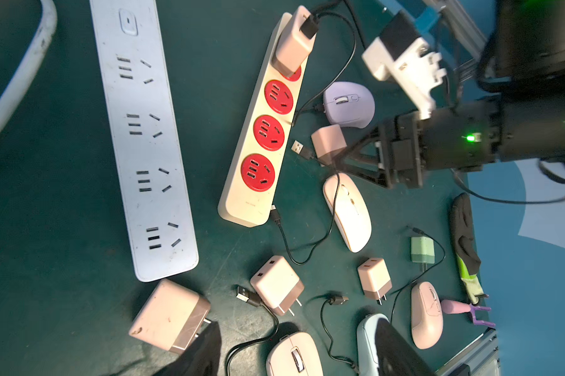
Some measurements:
Centering the claw on the pink mouse means moving it 0.003 m to the left and 0.143 m down.
Compared with the jaws, the red-socket power strip is off to the left.
In the gripper's camera frame, the direction toward the red-socket power strip is up.
The distance between the lens and the pink mouse is 0.220 m.
